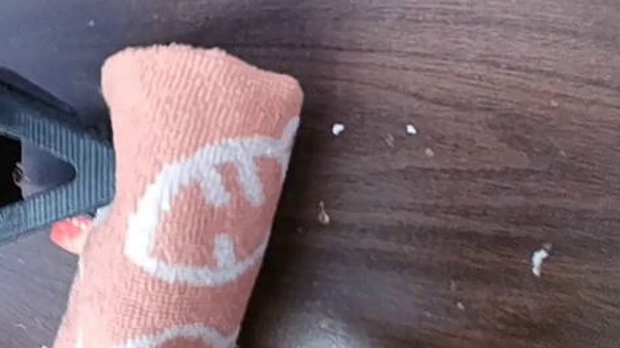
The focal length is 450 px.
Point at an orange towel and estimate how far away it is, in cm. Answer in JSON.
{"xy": [203, 121], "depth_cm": 10.0}
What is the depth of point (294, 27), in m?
0.14
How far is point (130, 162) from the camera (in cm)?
10.3
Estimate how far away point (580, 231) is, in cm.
9.5
